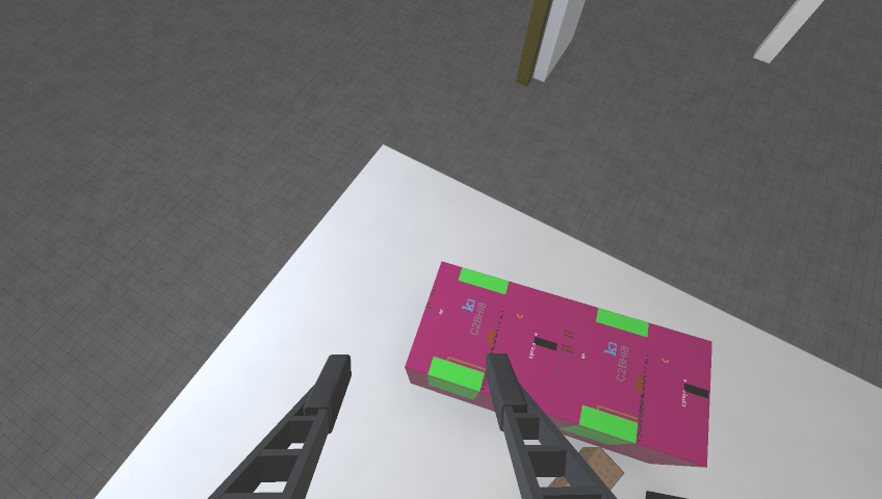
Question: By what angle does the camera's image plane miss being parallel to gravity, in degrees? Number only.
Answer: 65

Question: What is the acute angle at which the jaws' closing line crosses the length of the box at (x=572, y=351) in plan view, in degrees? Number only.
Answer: 19

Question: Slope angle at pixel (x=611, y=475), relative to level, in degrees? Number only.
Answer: 0

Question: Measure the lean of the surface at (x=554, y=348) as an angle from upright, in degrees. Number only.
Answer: 90

